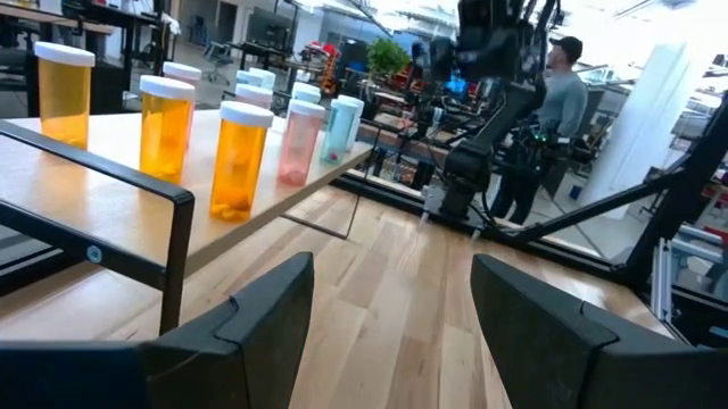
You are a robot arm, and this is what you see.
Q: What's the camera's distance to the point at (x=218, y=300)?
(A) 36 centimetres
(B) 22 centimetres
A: (A) 36 centimetres
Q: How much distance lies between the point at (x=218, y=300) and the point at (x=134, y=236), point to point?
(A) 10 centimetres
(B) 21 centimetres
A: (B) 21 centimetres
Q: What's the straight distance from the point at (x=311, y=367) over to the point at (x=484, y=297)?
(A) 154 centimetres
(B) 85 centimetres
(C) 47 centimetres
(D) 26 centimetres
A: (D) 26 centimetres
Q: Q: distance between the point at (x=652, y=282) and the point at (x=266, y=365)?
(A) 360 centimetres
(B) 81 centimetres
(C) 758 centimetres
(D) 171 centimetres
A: (B) 81 centimetres
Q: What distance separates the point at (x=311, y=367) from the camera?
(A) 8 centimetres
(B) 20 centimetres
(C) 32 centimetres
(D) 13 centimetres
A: (C) 32 centimetres
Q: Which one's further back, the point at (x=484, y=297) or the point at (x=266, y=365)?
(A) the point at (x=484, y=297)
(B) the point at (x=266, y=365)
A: (A) the point at (x=484, y=297)
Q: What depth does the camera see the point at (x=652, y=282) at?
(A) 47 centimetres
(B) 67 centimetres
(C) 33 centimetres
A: (B) 67 centimetres
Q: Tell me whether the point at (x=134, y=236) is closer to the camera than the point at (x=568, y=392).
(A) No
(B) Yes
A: (A) No
